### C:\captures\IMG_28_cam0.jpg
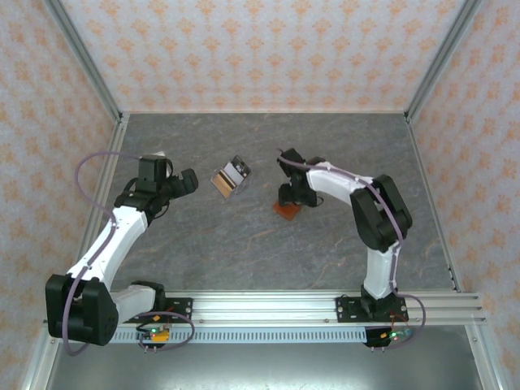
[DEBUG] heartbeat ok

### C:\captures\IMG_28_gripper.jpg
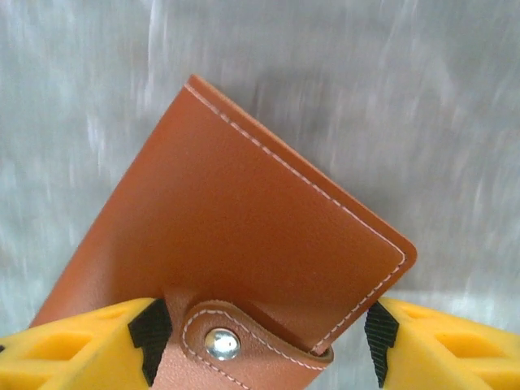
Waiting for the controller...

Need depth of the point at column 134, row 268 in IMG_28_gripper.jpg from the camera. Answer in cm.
roughly 8.8 cm

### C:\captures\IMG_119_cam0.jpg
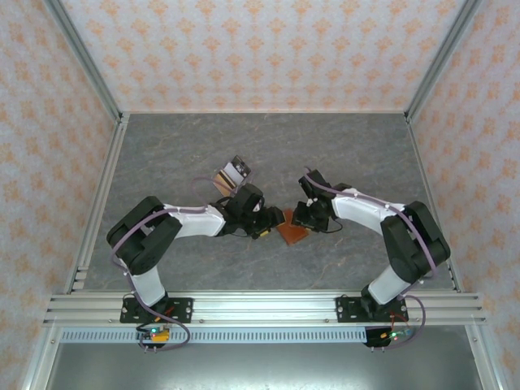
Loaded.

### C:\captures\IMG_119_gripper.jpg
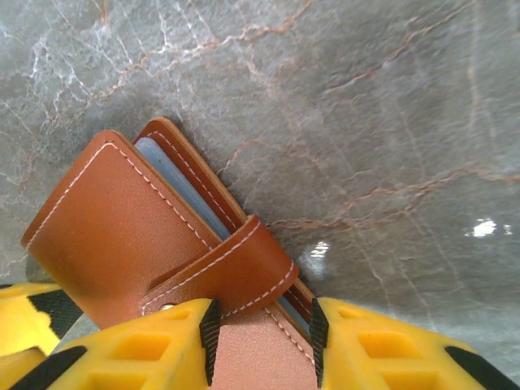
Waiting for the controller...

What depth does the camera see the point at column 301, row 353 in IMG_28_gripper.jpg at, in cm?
roughly 8.8 cm

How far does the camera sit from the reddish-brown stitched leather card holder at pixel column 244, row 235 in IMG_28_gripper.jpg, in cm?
roughly 8.3 cm

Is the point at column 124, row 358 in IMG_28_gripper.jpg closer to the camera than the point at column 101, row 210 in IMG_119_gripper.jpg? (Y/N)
Y

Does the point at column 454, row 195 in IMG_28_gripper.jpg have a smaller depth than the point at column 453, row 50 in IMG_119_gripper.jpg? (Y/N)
N

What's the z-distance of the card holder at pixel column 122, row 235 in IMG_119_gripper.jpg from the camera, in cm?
roughly 9.4 cm

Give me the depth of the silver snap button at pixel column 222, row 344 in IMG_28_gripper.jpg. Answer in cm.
roughly 8.7 cm

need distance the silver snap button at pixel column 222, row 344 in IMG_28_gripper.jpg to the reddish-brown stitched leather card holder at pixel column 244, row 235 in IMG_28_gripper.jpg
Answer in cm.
roughly 3.1 cm

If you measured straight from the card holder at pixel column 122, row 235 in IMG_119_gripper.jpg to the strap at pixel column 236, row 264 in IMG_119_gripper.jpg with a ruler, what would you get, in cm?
roughly 3.6 cm

